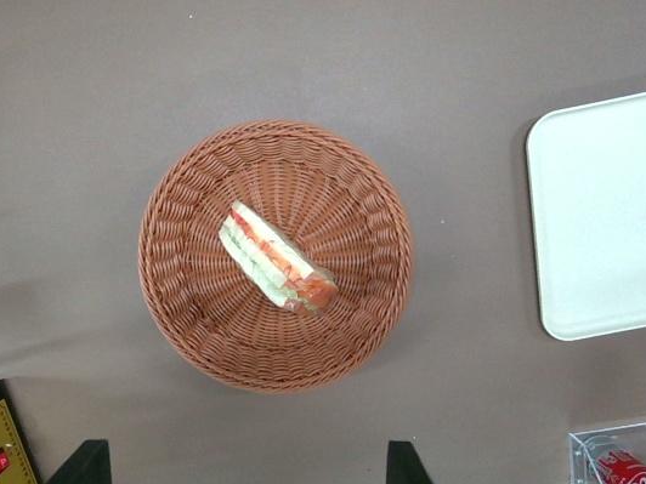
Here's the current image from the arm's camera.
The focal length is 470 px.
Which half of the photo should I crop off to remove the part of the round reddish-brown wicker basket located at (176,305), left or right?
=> Left.
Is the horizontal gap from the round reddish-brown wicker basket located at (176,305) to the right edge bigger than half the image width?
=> Yes.
